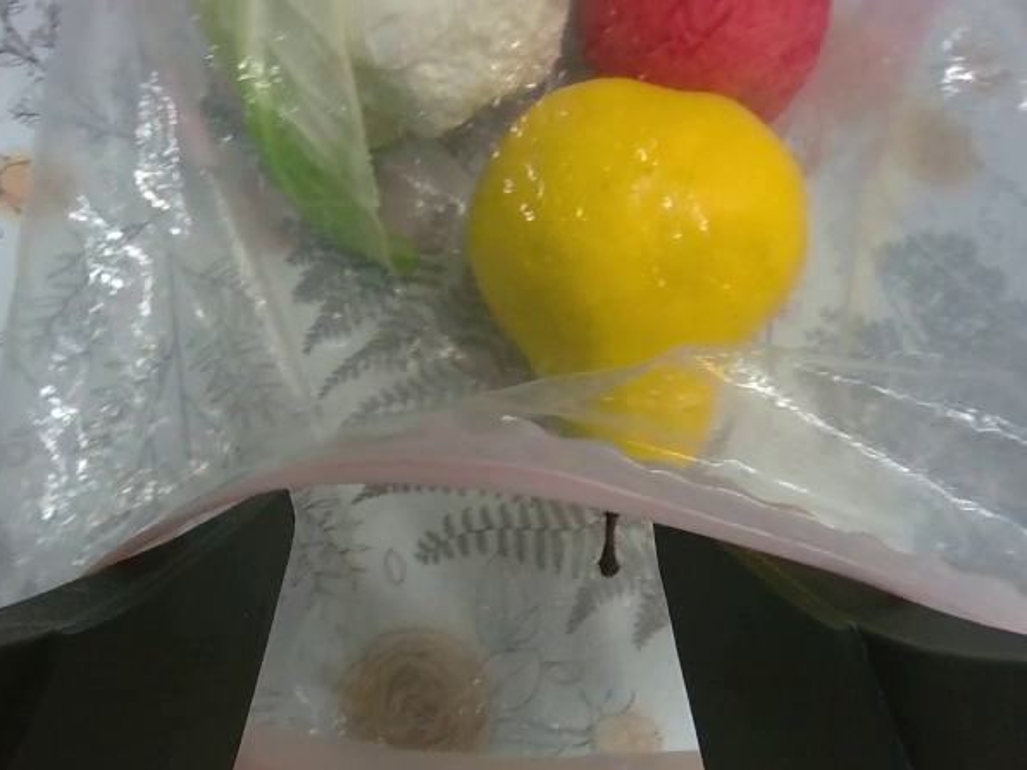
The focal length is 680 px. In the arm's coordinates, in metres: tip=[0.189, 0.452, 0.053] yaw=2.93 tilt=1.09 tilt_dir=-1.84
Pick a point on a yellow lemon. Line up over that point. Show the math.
Yellow lemon: at (638, 219)
Spot straight below the gripper: (456, 518)
Offset right in the picture: about 0.033 m
Offset up in the picture: about 0.058 m
Picture right, in the arm's axes = (cos(yaw), sin(yaw)) = (cos(2.93), sin(2.93)) = (-0.978, 0.210)
Picture up, in the arm's axes = (-sin(yaw), cos(yaw)) = (-0.210, -0.978)
Move = offset right * picture right + offset up * picture up = 0.033 * (-0.978, 0.210) + 0.058 * (-0.210, -0.978) = (-0.044, -0.050) m
New position = tip + move = (0.189, 0.452) + (-0.044, -0.050) = (0.145, 0.402) m
Length of the move = sqrt((-0.044)^2 + (-0.050)^2) = 0.067 m
Lined up already (within 0.02 m)? 0.067 >= 0.02, so no
